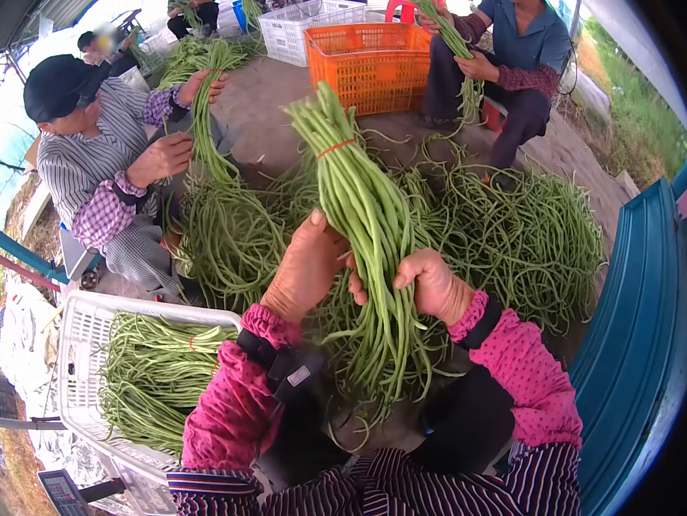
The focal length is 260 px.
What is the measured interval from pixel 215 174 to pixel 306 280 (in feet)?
1.658

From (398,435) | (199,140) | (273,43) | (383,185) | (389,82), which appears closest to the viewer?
(383,185)

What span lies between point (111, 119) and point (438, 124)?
119.5cm

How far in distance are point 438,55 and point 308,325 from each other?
1021 mm

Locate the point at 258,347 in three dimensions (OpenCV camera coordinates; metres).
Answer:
(-0.092, 0.101, 0.271)

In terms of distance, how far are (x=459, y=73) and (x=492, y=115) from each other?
0.934 feet

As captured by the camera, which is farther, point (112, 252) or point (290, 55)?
point (290, 55)

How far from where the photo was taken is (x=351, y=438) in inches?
24.71

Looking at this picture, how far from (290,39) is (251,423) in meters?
1.637

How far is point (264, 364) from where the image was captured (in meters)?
0.262

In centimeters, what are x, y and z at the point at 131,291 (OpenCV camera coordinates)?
(-80.8, 13.8, 76.9)

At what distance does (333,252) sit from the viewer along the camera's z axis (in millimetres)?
337

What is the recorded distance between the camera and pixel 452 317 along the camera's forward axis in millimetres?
300

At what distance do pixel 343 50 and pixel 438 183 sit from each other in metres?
0.811

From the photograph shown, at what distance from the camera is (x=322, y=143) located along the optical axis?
0.822 feet

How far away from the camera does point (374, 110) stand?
3.416ft

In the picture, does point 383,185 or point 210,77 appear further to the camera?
point 210,77

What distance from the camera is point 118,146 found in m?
0.466

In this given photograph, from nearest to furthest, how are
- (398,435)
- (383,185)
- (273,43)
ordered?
(383,185), (398,435), (273,43)

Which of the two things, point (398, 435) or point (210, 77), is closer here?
point (210, 77)

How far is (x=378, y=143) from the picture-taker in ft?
3.210

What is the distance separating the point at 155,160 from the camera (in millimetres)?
384

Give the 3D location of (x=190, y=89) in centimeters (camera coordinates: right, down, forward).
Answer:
(-35.9, -41.7, 46.8)
